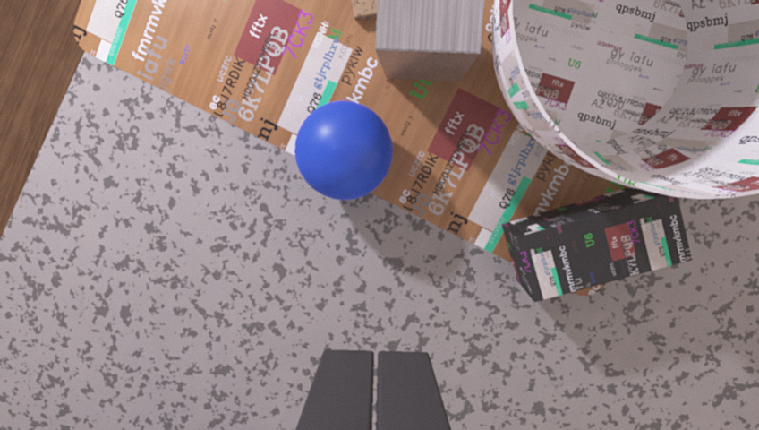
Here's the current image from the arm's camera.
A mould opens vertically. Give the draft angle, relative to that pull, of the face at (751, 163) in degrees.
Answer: 4
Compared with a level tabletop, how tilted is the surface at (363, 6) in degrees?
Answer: 0
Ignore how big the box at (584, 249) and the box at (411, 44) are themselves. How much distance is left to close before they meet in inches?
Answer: 4.3
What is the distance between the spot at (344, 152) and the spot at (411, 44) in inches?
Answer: 3.1
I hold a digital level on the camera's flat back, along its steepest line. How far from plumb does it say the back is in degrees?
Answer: 80
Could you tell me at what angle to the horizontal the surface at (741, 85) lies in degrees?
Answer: 78
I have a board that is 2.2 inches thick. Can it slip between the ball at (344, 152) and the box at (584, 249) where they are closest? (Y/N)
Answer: Y.
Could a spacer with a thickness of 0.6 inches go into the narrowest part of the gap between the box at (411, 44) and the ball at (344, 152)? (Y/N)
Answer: Y.
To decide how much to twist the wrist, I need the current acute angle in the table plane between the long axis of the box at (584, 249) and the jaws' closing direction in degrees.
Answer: 19
